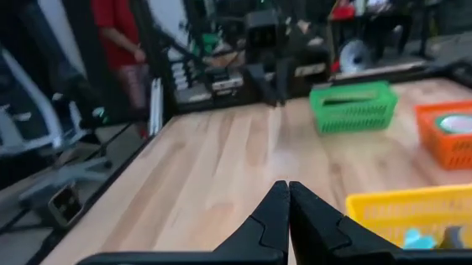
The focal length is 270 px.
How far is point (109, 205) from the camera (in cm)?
41.4
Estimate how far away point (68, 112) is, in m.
1.901
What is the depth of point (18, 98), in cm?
168.8
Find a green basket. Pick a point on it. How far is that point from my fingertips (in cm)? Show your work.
Where the fingertips would meet: at (293, 197), depth ≈ 10.9 cm
Green basket: at (344, 116), depth ≈ 48.8 cm
Ahead = object depth - fingertip depth = 48.8 - 10.9 = 37.9 cm
Right of the fingertips ≈ 12.8 cm
Down from the fingertips ≈ -8.0 cm
Total distance = √(ahead² + right² + down²) = √(37.9² + 12.8² + (-8.0)²) = 40.8 cm
